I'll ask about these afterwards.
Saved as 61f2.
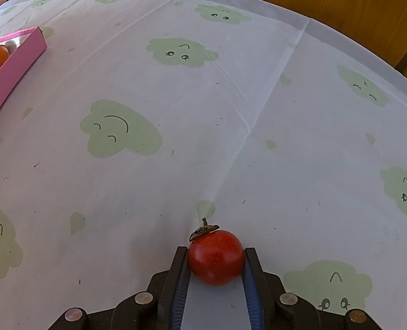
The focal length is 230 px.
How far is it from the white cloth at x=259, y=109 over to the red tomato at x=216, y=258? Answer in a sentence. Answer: The white cloth at x=259, y=109 and the red tomato at x=216, y=258 sit about 11 cm from each other.
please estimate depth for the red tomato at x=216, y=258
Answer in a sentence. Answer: In camera coordinates, the red tomato at x=216, y=258 has a depth of 10 cm.
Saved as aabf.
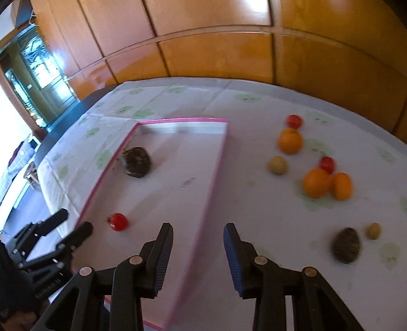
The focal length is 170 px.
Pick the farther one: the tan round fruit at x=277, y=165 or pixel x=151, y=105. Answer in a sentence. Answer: Checking the tan round fruit at x=277, y=165 against pixel x=151, y=105, the farther from the camera turns out to be pixel x=151, y=105.
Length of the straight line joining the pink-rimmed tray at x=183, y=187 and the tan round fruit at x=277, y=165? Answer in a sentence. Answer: A string stretched from the pink-rimmed tray at x=183, y=187 to the tan round fruit at x=277, y=165 would measure 14 cm.
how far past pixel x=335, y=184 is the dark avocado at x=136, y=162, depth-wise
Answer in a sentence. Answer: Along the optical axis, the dark avocado at x=136, y=162 is offset behind pixel x=335, y=184 by 7 cm.
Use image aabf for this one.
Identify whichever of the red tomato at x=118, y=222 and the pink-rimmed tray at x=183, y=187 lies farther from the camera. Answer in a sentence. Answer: Between the red tomato at x=118, y=222 and the pink-rimmed tray at x=183, y=187, the more distant from the lens is the pink-rimmed tray.
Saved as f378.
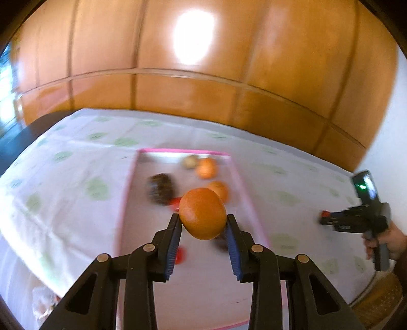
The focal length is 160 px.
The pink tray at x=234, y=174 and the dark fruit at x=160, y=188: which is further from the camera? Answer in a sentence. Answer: Of the two, the pink tray at x=234, y=174 and the dark fruit at x=160, y=188, the farther is the pink tray.
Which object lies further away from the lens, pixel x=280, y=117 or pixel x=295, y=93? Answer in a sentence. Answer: Looking at pixel x=280, y=117 and pixel x=295, y=93, the one further back is pixel x=280, y=117.
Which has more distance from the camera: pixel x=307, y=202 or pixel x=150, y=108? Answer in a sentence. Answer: Of pixel x=150, y=108 and pixel x=307, y=202, the one with the larger depth is pixel x=150, y=108.
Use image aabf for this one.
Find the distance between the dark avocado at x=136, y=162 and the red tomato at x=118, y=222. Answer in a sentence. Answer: A straight line from the dark avocado at x=136, y=162 to the red tomato at x=118, y=222 would be 9 cm long.
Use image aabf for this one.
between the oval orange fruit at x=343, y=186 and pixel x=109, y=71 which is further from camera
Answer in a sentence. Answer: Comparing how far the oval orange fruit at x=343, y=186 and pixel x=109, y=71 are from the camera, the farther is pixel x=109, y=71.
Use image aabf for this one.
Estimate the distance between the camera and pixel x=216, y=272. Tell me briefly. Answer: Pixel x=216, y=272 has a depth from the camera of 16 cm.
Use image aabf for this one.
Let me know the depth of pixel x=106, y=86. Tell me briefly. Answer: Looking through the camera, pixel x=106, y=86 is about 75 cm away.
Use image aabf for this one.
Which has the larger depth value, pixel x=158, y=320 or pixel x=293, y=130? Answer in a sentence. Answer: When pixel x=158, y=320 and pixel x=293, y=130 are compared by camera distance, the farther is pixel x=293, y=130.
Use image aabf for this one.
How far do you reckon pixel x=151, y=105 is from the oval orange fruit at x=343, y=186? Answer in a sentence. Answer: As the crow flies, pixel x=151, y=105 to the oval orange fruit at x=343, y=186 is 45 cm.
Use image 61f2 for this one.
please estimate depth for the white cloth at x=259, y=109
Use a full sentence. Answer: The camera's distance to the white cloth at x=259, y=109 comes out to 17 cm.
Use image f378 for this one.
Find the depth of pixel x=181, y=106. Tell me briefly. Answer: Pixel x=181, y=106 appears at a camera distance of 50 cm.
